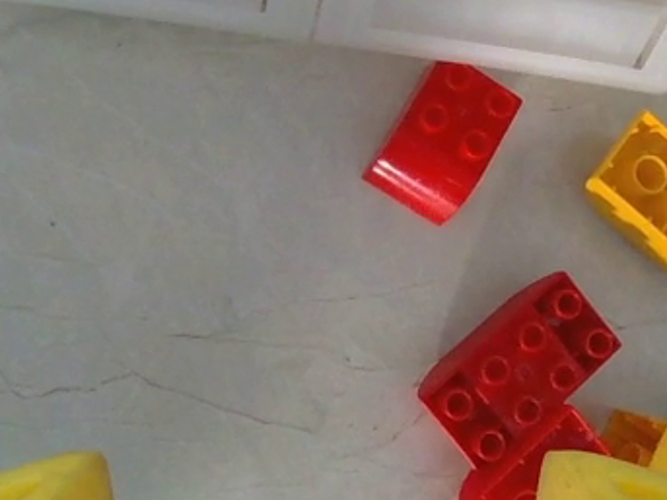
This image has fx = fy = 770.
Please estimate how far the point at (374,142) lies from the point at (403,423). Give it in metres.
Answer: About 0.094 m apart.
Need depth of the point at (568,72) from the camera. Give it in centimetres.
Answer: Depth: 24.1 cm.
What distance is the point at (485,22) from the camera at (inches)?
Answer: I'd estimate 9.0 in.
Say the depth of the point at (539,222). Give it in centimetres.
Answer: About 26.9 cm from the camera.
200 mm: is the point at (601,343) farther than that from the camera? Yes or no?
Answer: Yes.
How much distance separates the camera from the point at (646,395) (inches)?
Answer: It's 10.7 in away.
